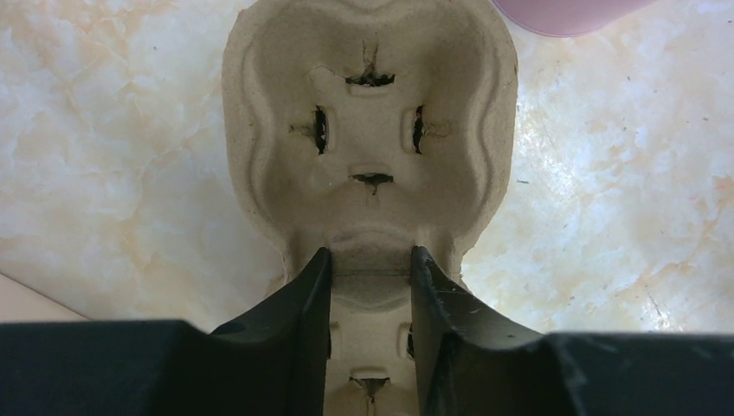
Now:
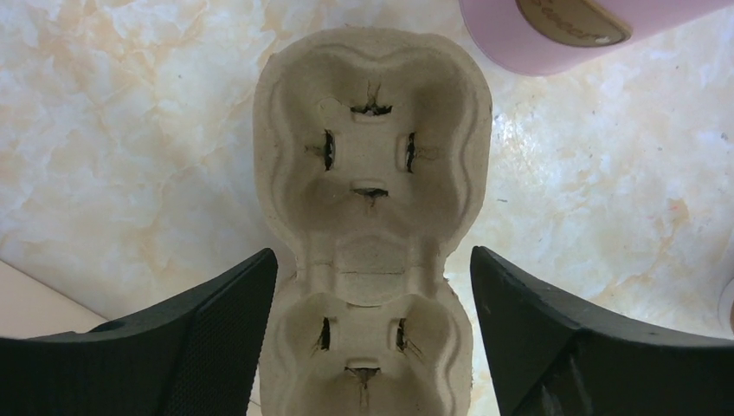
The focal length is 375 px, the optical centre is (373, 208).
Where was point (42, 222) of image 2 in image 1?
[13, 215]
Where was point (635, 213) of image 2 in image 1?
[675, 194]
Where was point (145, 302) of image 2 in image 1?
[130, 301]
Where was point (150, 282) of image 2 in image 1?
[134, 279]
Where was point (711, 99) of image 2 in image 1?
out of view
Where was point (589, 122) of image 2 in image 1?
[622, 90]
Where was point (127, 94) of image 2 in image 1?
[97, 69]
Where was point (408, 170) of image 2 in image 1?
[416, 150]
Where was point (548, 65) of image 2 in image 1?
[578, 22]
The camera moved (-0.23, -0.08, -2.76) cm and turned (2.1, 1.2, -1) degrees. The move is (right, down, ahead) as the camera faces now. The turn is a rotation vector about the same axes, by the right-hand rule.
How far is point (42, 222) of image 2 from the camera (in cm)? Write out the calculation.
In image 1: (13, 215)
Lens distortion: small
Without the rotation = (13, 215) rotated by (-2.1, -1.2, 1) degrees = (-3, 223)
Shift in x = -3 - 42 = -45 px
Pixels from centre = -3 - 373 = -376 px
Depth = (focal length * move right - pixels from centre * move ahead) / shift = (375 * (-0.23) - (-376) * (-2.76)) / (-45) = (-86.25 - 1037.76) / (-45) = -1124.01 / (-45) = 25.0 cm
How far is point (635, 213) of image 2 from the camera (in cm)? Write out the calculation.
In image 1: (675, 194)
Lens distortion: small
Without the rotation = (675, 194) rotated by (-2.1, -1.2, 1) degrees = (662, 213)
Shift in x = 662 - 635 = 27 px
Pixels from centre = 662 - 373 = 289 px
Depth = (focal length * move right - pixels from centre * move ahead) / shift = (375 * (-0.23) - 289 * (-2.76)) / 27 = (-86.25 - (-797.64)) / 27 = 711.39 / 27 = 26.3 cm
